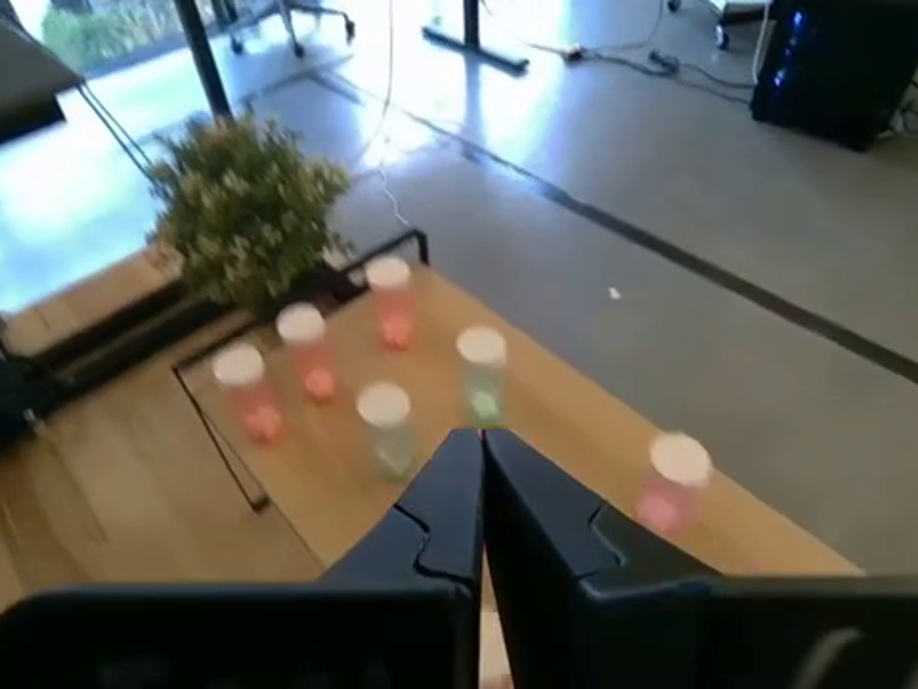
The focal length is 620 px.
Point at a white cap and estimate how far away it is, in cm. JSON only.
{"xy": [677, 452], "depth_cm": 28.2}
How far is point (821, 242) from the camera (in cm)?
196.1
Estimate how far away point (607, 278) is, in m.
1.91
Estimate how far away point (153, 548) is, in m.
0.49
